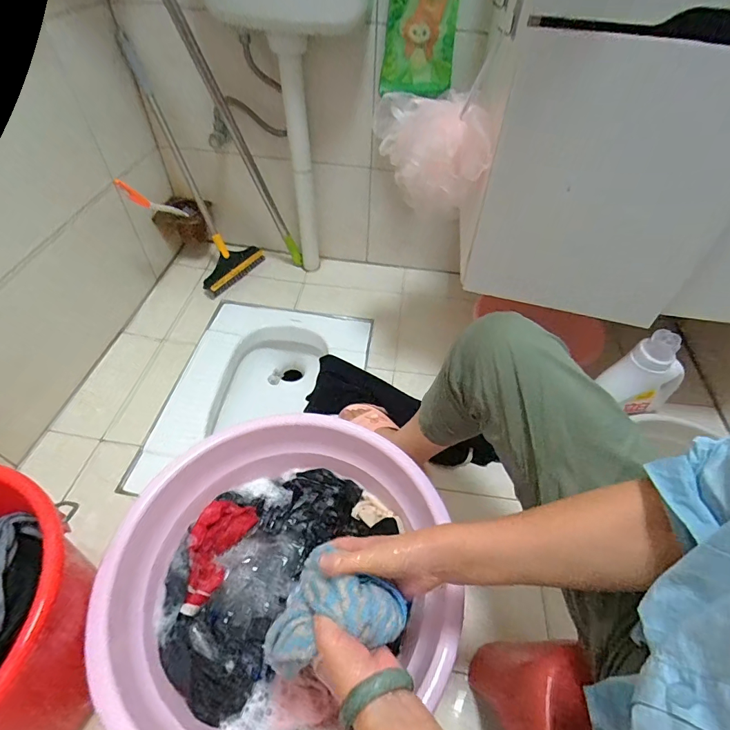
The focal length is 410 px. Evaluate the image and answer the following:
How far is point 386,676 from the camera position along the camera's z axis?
338 mm

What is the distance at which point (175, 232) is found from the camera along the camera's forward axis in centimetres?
106.0

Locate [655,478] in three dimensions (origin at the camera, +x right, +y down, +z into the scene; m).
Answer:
(0.227, 0.089, 0.321)

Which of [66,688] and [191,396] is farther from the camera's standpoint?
[191,396]

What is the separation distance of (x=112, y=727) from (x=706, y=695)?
0.526 metres

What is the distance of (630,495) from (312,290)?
0.936m

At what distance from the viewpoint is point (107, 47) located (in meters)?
0.844

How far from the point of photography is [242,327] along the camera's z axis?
1.064 meters

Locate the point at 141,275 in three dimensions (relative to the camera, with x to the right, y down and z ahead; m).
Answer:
(-0.559, -0.223, 1.024)

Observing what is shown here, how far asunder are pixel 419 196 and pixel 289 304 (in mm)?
558

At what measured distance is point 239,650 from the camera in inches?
22.35

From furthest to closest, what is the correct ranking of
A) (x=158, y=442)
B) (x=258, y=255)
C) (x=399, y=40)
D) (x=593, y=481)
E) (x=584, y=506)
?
1. (x=258, y=255)
2. (x=158, y=442)
3. (x=399, y=40)
4. (x=593, y=481)
5. (x=584, y=506)

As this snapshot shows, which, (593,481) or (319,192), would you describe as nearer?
(593,481)

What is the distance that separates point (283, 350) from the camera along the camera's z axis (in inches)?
43.65

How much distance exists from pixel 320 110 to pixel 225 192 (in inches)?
13.28

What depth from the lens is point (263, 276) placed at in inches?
44.90

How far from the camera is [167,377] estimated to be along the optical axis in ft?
3.074

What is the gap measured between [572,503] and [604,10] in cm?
53.0

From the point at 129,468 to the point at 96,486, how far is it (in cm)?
6.0

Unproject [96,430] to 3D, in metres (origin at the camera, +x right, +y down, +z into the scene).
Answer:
(-0.540, 0.131, 0.825)

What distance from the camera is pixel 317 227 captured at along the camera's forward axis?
111.3cm

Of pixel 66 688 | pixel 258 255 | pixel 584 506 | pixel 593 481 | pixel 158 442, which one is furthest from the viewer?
pixel 258 255

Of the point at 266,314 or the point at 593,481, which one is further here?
the point at 266,314
